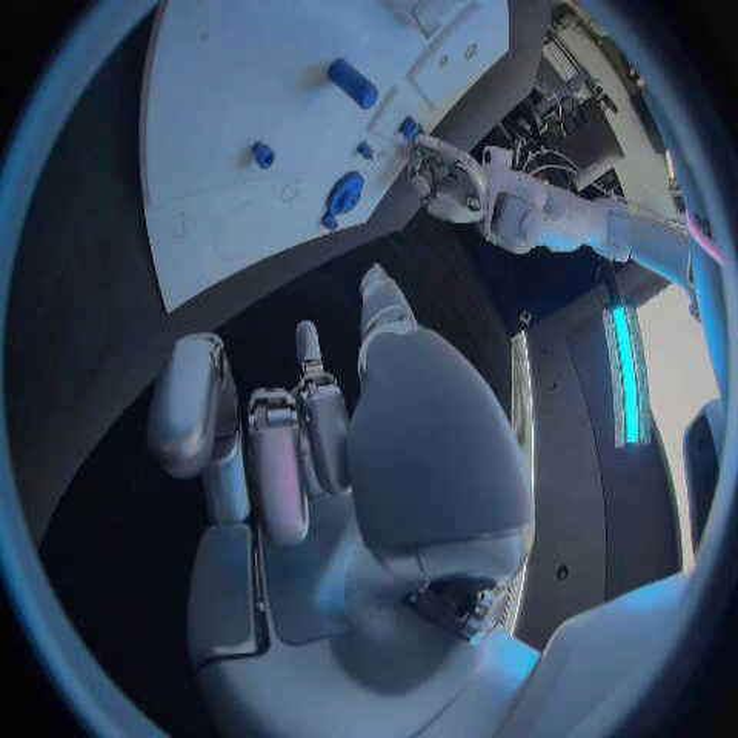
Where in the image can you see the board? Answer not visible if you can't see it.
(200,231)

